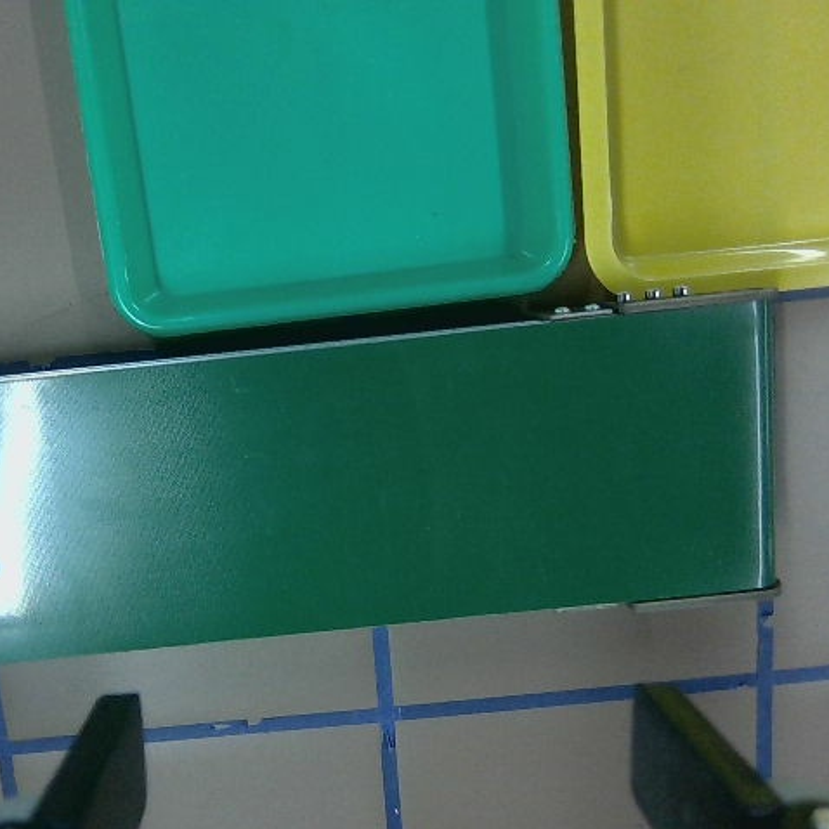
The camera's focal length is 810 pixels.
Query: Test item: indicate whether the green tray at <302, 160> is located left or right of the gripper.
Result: left
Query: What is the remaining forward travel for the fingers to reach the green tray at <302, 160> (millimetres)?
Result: 309 mm
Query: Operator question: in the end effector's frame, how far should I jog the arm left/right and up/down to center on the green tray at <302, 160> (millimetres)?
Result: left 24 mm, then up 167 mm
